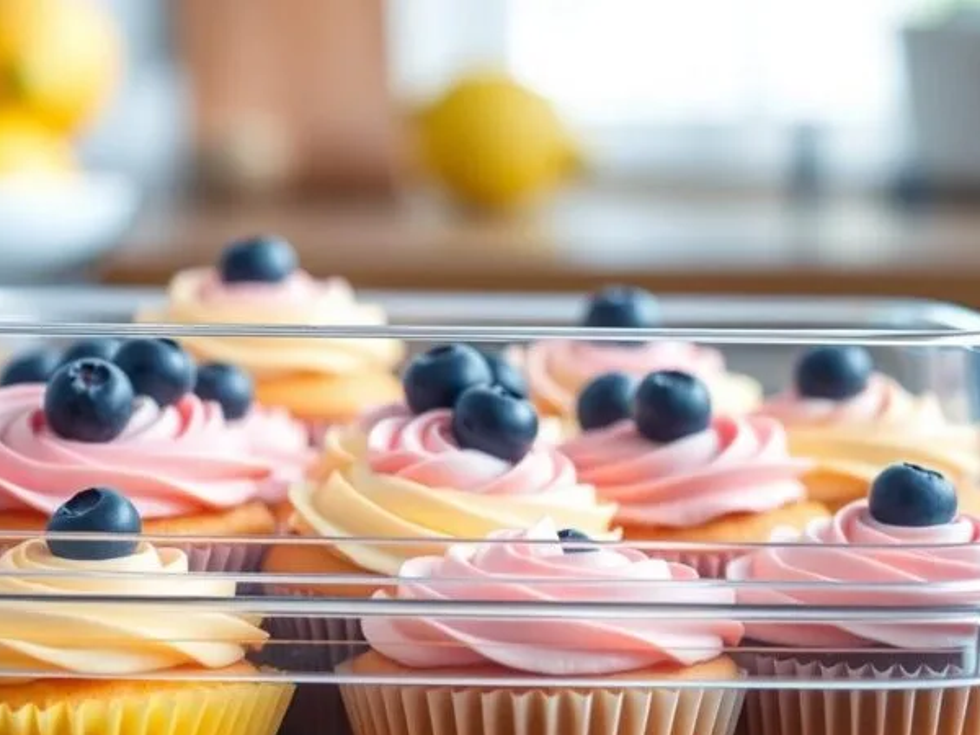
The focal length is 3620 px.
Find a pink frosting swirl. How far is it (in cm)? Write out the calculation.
Location: (551, 587)
Opposite edges: (369, 616), (740, 626)
Size in pixels = √((740 - 369)² + (626 - 616)²) = 371 px
Physical size ≈ 6.4 cm
Depth = focal length · physical size / size in pixels = 3620 · 6.4 / 371 = 62.4 cm
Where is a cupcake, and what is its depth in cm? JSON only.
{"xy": [79, 709], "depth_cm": 63.0}
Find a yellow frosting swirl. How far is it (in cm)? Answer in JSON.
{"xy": [82, 619], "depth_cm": 62.7}
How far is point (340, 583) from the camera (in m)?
0.628
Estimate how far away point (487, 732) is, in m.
0.635
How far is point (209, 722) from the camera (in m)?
0.637
